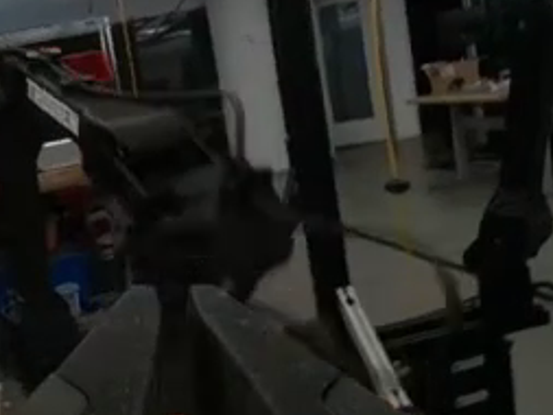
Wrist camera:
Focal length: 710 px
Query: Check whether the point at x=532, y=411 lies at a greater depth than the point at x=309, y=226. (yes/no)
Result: yes
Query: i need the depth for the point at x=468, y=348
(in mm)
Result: 950 mm
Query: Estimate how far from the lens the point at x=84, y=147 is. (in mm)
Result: 531 mm
